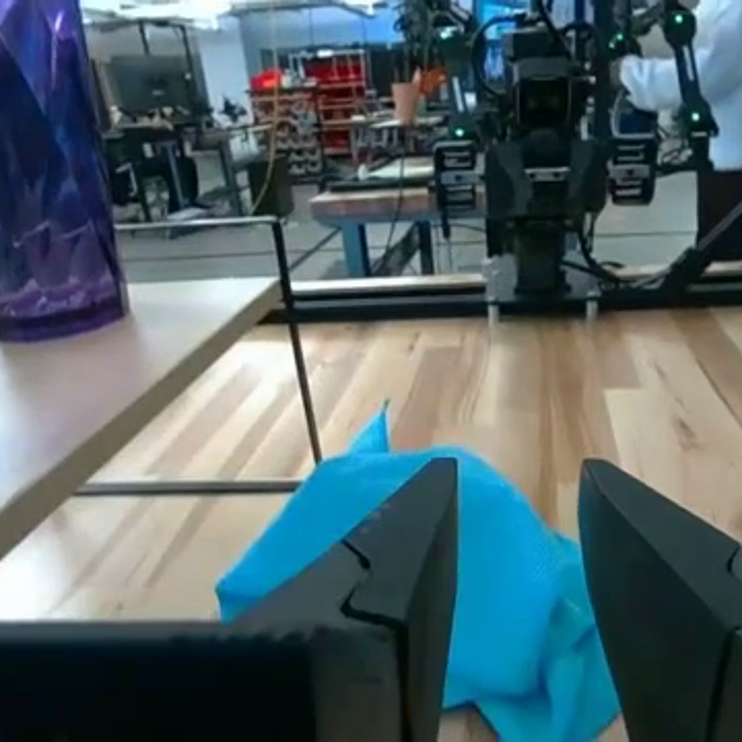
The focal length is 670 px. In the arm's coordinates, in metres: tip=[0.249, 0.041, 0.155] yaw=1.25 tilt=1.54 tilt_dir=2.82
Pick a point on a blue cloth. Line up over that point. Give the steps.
Blue cloth: pixel (530, 670)
Where the gripper would land: below the image
Error right in the image ≈ 0.003 m
Error up in the image ≈ 0.112 m
Image right, in the arm's axes = (cos(yaw), sin(yaw)) = (cos(1.25), sin(1.25)) = (0.315, 0.949)
Image up, in the arm's axes = (-sin(yaw), cos(yaw)) = (-0.949, 0.315)
Move = error right * image right + error up * image up = 0.003 * (0.315, 0.949) + 0.112 * (-0.949, 0.315) = (-0.105, 0.038) m
New position = tip + move = (0.249, 0.041) + (-0.105, 0.038) = (0.144, 0.079) m
Length of the move = sqrt((-0.105)^2 + 0.038^2) = 0.112 m
Lined up before moving (within 0.02 m)? 0.112 >= 0.02, so no
